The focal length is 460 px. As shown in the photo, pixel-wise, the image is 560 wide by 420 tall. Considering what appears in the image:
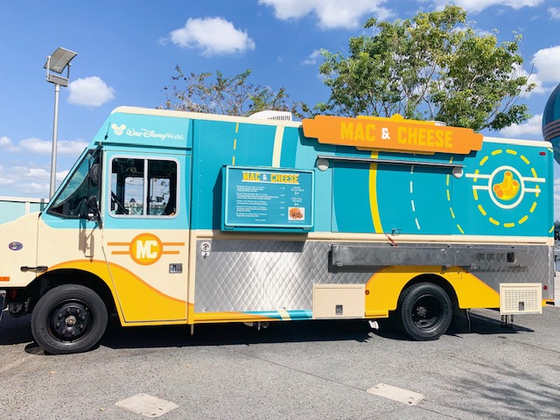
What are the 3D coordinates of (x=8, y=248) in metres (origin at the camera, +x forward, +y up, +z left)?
(5.33, -0.45, 3.12)

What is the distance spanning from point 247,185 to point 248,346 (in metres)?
2.16

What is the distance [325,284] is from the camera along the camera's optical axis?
6254mm

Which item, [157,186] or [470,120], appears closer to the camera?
[157,186]

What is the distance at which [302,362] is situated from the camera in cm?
554

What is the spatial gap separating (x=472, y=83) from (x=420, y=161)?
25.1ft

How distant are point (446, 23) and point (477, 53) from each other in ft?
7.21

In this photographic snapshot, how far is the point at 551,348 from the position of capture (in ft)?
21.7

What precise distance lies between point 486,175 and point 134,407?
5.72 meters

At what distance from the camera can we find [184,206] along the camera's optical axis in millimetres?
5820

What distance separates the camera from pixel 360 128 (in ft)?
21.2

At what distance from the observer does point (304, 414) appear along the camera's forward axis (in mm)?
4016

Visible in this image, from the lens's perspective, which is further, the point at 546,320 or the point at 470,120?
the point at 470,120

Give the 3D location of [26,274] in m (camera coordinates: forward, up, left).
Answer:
(5.37, -0.74, 2.93)

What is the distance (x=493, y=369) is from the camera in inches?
218

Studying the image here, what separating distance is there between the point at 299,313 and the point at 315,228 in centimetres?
115

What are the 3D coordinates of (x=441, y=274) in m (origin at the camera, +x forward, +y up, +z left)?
(6.76, -0.94, -2.35)

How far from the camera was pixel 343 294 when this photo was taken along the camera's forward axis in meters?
6.32

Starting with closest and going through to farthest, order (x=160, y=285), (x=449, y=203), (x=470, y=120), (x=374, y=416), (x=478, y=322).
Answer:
1. (x=374, y=416)
2. (x=160, y=285)
3. (x=449, y=203)
4. (x=478, y=322)
5. (x=470, y=120)

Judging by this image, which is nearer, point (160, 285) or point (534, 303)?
point (160, 285)

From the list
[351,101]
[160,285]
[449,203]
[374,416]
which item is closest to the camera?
[374,416]

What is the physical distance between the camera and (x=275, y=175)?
6016mm

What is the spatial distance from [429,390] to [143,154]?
13.8 ft
